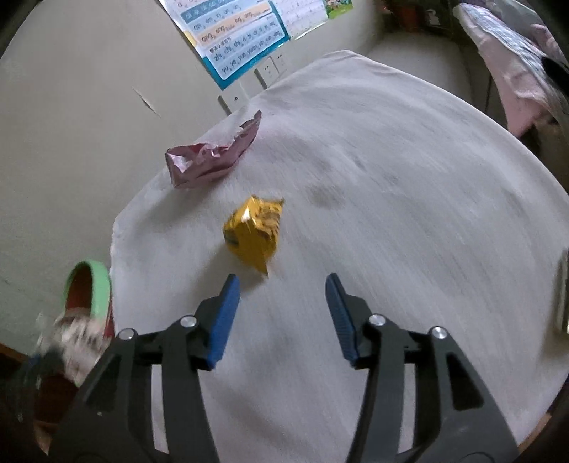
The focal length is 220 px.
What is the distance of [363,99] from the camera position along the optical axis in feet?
0.730

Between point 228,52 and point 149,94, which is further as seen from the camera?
point 228,52

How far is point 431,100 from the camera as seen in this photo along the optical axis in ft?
0.610

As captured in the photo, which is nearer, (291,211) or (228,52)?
(291,211)

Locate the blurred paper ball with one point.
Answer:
(75,338)

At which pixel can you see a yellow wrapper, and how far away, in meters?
(254, 232), 0.148 meters

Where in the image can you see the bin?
(89, 285)

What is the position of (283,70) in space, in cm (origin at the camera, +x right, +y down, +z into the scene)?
(0.2, -56.6, 66.8)

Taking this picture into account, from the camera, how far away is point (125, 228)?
0.947ft

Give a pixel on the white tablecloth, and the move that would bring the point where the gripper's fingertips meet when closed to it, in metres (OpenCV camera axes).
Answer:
[409, 214], offset (0.095, -0.044, 0.017)

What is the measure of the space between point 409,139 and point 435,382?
0.657 feet

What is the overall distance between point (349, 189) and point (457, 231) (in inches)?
3.76

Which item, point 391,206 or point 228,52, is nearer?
point 391,206

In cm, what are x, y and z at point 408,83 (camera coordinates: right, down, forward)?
(16.8, -18.8, 21.2)

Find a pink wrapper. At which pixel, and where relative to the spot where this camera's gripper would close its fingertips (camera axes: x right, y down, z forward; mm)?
(210, 160), offset (-77, -102, 85)

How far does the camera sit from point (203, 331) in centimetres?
7.5

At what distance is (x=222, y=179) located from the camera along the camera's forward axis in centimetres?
24.1

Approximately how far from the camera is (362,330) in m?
0.074

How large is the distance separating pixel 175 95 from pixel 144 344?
0.570 meters

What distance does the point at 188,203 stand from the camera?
0.246 meters

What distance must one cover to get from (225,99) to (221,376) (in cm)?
65.4

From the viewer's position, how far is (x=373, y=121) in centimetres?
20.1
